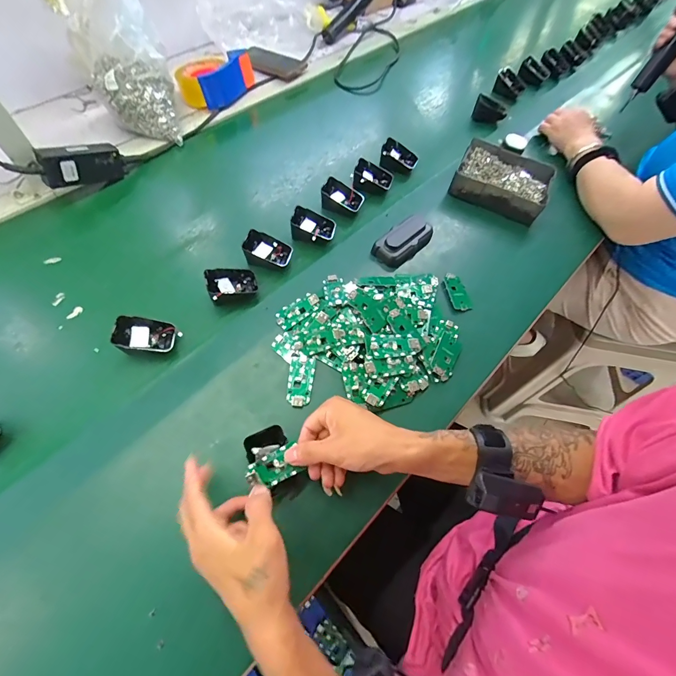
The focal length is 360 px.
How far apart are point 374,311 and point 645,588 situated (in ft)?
1.152

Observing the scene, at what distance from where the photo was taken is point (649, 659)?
186 mm

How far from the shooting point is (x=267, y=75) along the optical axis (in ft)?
2.600

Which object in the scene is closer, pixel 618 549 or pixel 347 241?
pixel 618 549

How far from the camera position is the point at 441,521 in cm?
60.0

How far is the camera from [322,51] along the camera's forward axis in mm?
893

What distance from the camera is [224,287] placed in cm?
49.9

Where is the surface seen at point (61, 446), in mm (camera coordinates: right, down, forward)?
(-330, 129, 424)

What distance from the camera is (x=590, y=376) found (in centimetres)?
128.9

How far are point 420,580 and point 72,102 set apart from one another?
1085 mm

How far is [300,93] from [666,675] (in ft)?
3.312

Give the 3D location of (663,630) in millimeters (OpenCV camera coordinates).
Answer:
(173, 156, 190)

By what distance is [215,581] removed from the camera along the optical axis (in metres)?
0.297

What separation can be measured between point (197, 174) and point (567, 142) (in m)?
0.749

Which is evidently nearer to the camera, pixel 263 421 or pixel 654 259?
pixel 263 421

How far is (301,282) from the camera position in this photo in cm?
52.8

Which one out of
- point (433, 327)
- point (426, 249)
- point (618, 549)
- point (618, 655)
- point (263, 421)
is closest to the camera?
point (618, 655)

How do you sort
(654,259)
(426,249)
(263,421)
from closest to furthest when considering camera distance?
(263,421)
(426,249)
(654,259)

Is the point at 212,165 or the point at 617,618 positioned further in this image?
the point at 212,165

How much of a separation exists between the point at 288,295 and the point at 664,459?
43.3 centimetres

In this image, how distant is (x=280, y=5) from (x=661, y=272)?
1.042 metres

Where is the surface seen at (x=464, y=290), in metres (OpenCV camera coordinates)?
(0.192, -0.073, 0.542)

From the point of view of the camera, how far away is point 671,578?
204mm
